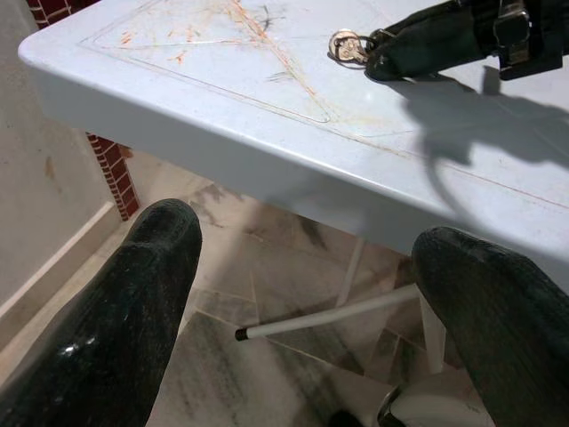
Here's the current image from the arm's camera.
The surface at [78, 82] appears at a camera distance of 0.203 m.
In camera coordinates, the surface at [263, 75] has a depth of 0.223 m.
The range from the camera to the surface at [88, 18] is 0.243 m.
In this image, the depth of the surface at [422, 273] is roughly 0.099 m.
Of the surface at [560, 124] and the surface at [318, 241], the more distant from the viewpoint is the surface at [318, 241].
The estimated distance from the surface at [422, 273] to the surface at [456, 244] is 0.017 m.
